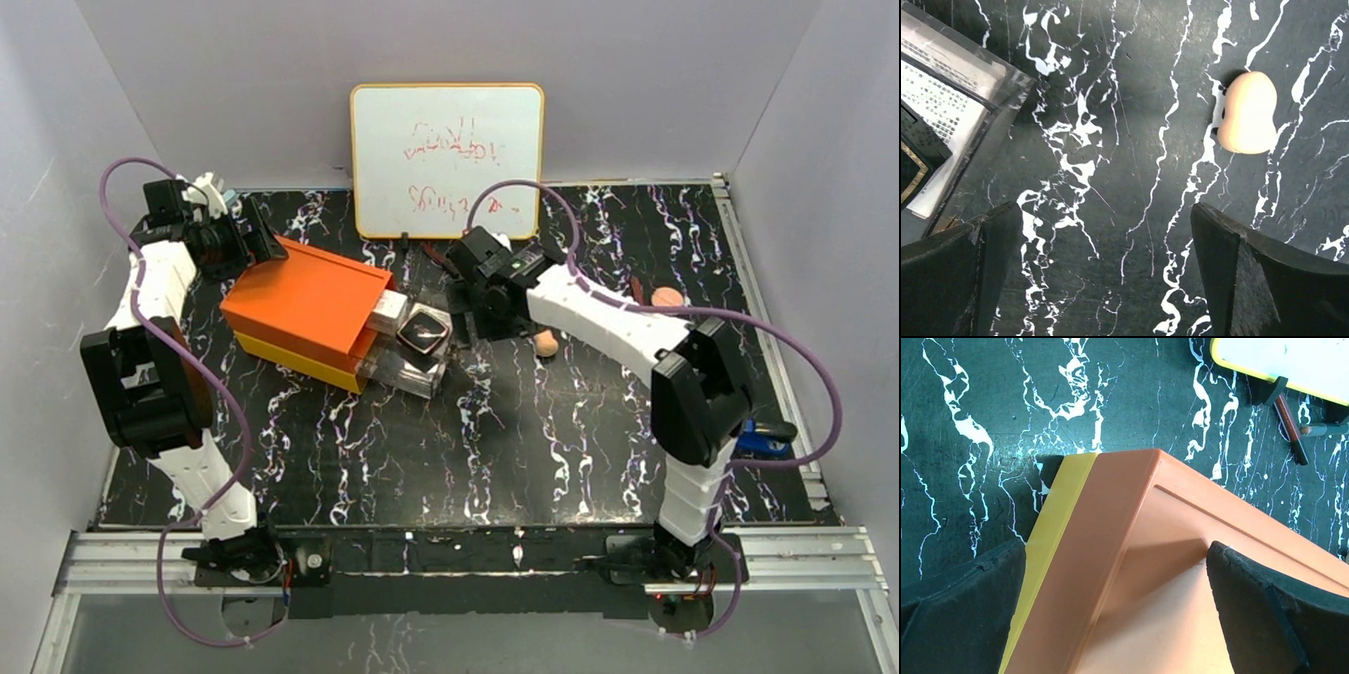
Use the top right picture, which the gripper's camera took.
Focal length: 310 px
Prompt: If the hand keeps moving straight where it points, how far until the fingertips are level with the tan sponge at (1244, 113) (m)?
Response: 0.074

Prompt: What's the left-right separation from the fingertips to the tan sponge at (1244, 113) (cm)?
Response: 9.1 to the right

